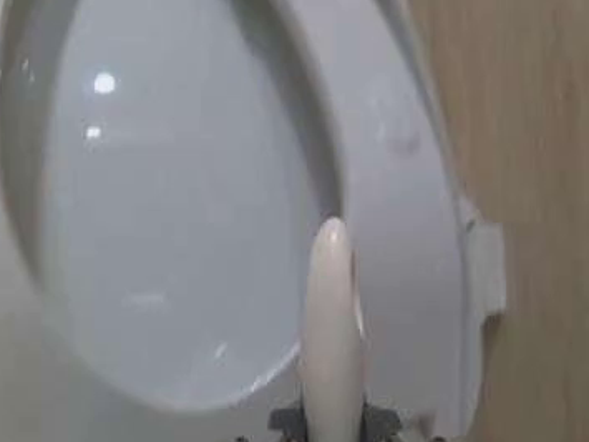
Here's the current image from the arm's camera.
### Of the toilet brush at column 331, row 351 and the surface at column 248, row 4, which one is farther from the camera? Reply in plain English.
The surface at column 248, row 4 is more distant.

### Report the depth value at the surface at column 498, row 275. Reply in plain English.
About 735mm.

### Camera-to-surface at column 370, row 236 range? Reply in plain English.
Its depth is about 355mm.

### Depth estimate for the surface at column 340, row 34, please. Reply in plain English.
I'd say 402mm.

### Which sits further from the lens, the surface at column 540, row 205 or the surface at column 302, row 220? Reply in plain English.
The surface at column 540, row 205 is the farther one.

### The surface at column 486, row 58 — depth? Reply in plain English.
Around 760mm.

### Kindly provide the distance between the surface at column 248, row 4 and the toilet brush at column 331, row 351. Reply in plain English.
About 312mm apart.

